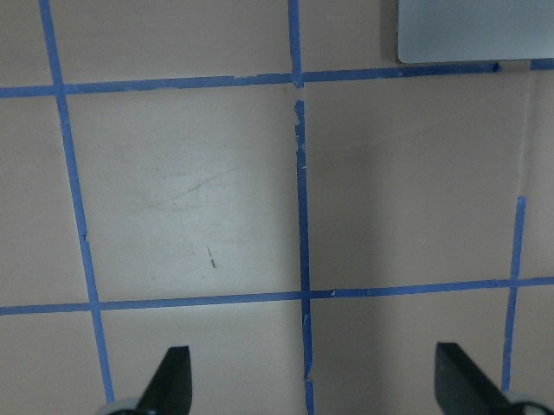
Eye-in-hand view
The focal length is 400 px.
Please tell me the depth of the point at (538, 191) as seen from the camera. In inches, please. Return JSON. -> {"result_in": 17}
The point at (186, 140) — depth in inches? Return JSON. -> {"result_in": 16}
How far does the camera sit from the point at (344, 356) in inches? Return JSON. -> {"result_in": 19}
